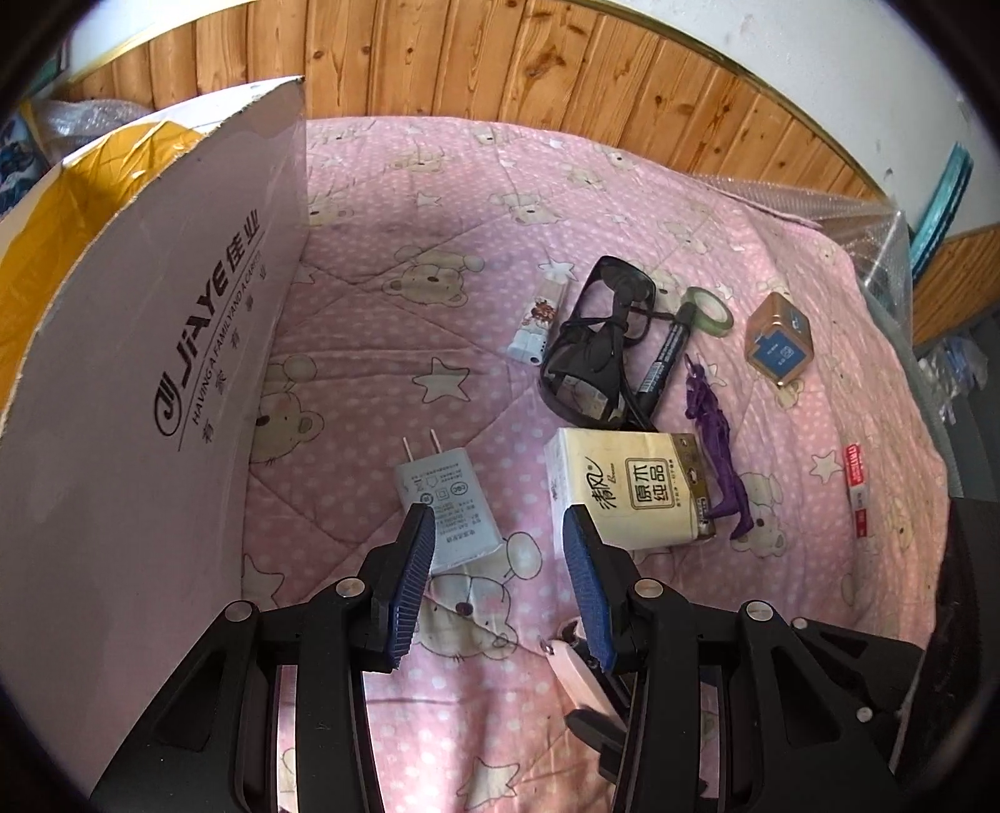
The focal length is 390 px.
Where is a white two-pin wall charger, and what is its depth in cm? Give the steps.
Pixel: (447, 500)
Opposite edges: (426, 457), (468, 561)
Size in pixels = √((468 − 426)² + (561 − 457)²) = 112 px
Actual size ≈ 4.3 cm
Distance = focal length × actual size ÷ size in pixels = 390 × 4.3 ÷ 112 = 15.0 cm
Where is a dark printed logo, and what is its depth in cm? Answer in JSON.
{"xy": [168, 404], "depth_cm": 8.0}
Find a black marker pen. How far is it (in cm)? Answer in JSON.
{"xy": [662, 359], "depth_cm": 21.6}
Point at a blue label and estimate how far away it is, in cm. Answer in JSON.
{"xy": [779, 341], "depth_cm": 22.9}
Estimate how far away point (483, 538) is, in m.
0.137
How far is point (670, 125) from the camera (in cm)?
41.1
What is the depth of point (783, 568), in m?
0.170
